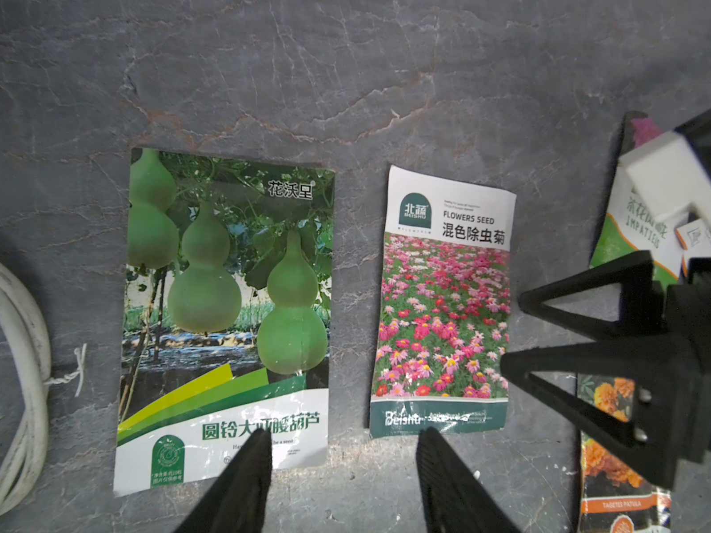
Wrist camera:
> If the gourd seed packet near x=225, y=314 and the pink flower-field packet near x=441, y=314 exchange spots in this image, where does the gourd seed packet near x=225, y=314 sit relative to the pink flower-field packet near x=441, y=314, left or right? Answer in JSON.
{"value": "right"}
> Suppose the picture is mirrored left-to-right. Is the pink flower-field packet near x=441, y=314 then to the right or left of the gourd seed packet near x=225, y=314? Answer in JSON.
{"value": "left"}
